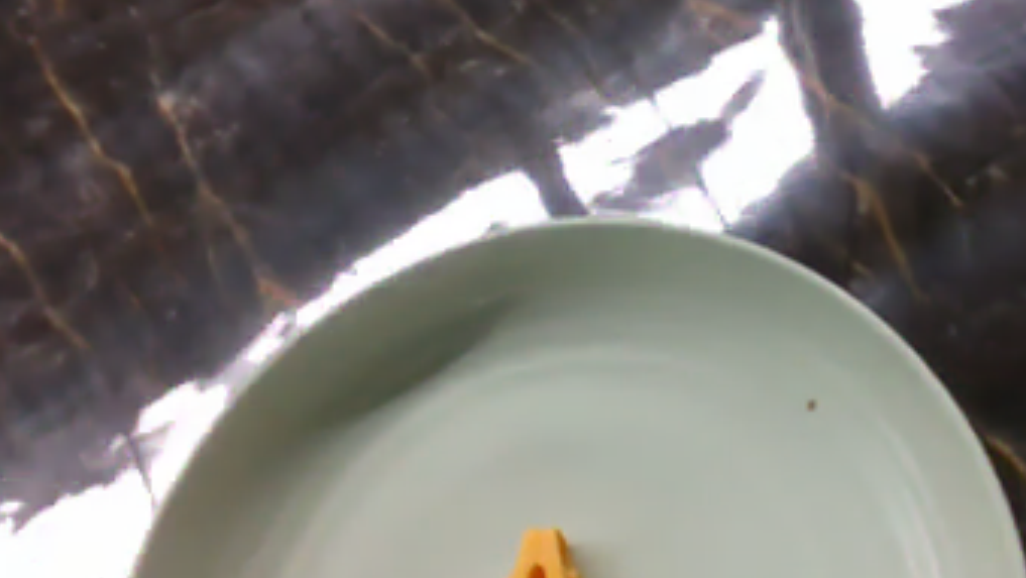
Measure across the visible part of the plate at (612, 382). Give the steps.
Physical size ≈ 18.7 cm
Edges: (152, 525), (980, 443)
Size in the image = √((980 - 152)² + (525 - 443)²) = 832 px
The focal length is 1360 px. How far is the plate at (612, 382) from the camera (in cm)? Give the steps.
Distance = focal length · physical size / size in the image = 1360 · 18.7 / 832 = 30.6 cm
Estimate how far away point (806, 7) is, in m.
0.388
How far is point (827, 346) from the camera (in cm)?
31.5
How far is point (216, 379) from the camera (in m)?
0.367
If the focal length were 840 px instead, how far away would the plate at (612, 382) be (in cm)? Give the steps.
Distance = focal length · physical size / size in the image = 840 · 18.7 / 832 = 18.9 cm
